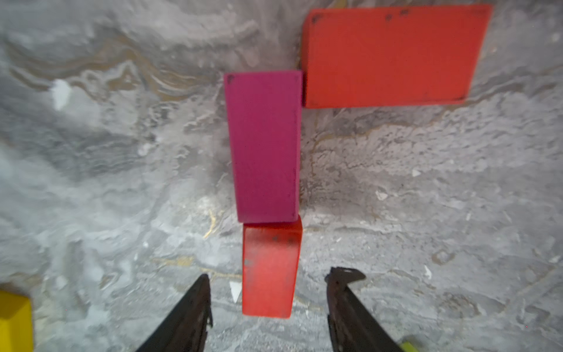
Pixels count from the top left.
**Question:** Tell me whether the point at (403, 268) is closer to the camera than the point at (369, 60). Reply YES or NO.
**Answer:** NO

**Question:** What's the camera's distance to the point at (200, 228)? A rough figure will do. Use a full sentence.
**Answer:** In camera coordinates, the point at (200, 228) has a depth of 4 inches.

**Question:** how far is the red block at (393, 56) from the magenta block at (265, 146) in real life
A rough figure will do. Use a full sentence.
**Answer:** Measured point to point, the magenta block at (265, 146) and the red block at (393, 56) are 2 inches apart.

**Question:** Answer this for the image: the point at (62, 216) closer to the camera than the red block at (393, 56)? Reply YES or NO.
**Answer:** NO

